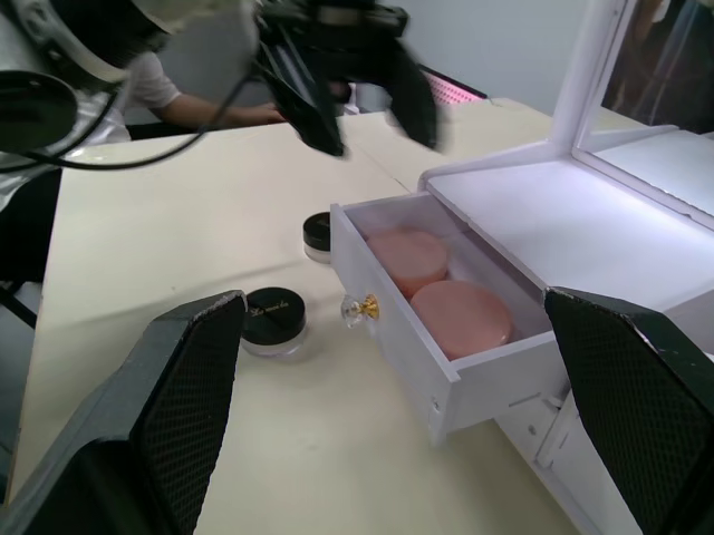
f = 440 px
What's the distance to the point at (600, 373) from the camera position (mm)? 81
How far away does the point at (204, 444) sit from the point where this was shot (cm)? 8
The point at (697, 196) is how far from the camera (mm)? 263
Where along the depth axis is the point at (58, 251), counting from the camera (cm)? 42
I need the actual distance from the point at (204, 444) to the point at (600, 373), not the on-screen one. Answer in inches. 3
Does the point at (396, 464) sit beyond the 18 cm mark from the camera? Yes
